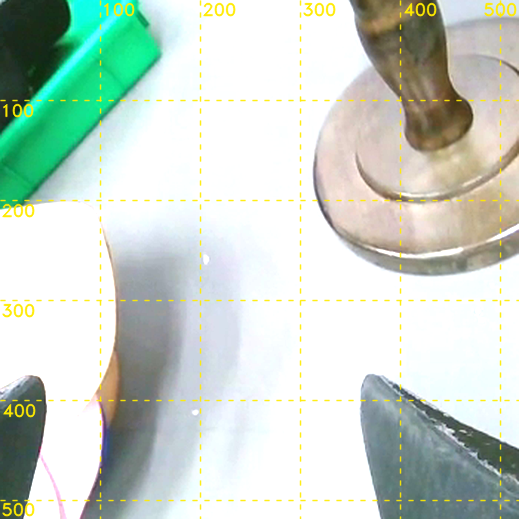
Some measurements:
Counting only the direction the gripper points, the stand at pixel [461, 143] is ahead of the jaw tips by 17 centimeters.
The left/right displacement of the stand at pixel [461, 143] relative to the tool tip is 13 centimeters to the right.
